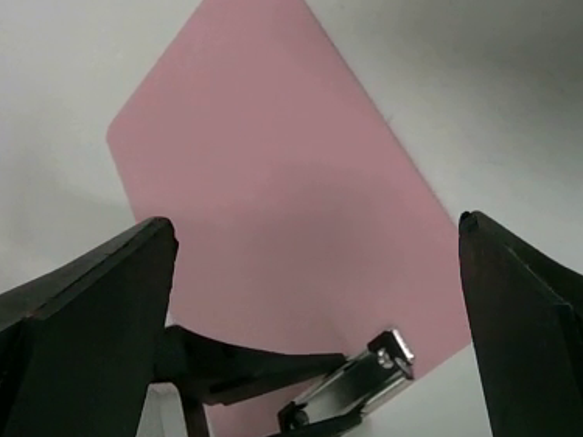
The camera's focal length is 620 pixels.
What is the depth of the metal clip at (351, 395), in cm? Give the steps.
Physical span: about 2.8 cm
Opposite edges: (333, 371), (366, 415)
Apparent span = sqrt((366 - 333)^2 + (415 - 371)^2) = 55 px
Distance = focal length * physical span / apparent span = 620 * 2.8 / 55 = 31.6 cm
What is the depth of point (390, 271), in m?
0.331
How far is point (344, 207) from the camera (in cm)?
35.6
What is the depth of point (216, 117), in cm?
43.6
